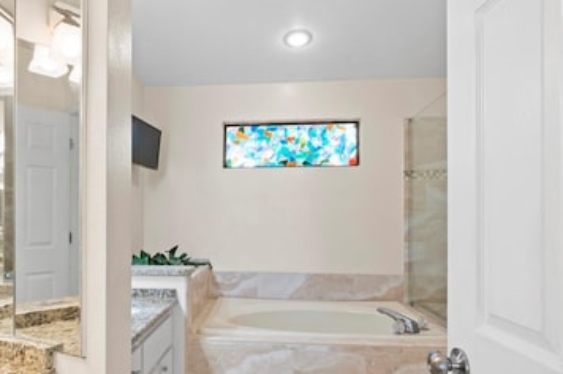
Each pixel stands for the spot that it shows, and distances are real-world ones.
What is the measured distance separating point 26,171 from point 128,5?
23.0 inches

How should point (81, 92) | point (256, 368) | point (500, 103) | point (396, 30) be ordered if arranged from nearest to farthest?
point (500, 103)
point (81, 92)
point (256, 368)
point (396, 30)

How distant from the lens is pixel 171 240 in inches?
133

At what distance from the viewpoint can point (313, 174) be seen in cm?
344

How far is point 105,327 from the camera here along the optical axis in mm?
1010

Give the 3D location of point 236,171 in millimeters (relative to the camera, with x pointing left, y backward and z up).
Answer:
(385, -3430, 118)

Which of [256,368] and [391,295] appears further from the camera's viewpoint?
[391,295]

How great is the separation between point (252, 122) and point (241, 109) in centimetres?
13

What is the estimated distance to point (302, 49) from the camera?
3.08 meters

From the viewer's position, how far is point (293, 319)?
122 inches

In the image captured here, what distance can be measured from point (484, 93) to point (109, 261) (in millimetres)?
921

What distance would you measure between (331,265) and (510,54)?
2718mm

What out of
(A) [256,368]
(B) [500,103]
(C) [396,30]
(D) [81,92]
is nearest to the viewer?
(B) [500,103]

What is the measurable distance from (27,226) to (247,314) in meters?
2.04

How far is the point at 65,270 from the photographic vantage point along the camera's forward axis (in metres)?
1.04

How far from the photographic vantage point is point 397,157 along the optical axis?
347 cm

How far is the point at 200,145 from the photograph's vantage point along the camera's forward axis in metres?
3.44

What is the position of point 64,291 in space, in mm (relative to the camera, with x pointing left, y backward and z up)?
(581, -1038, -278)

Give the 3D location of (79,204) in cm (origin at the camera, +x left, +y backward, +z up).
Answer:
(53, -104, -5)

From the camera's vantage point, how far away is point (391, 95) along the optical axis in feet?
11.5

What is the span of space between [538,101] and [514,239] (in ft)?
0.73

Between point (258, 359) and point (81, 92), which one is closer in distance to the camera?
point (81, 92)

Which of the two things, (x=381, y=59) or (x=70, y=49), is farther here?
(x=381, y=59)
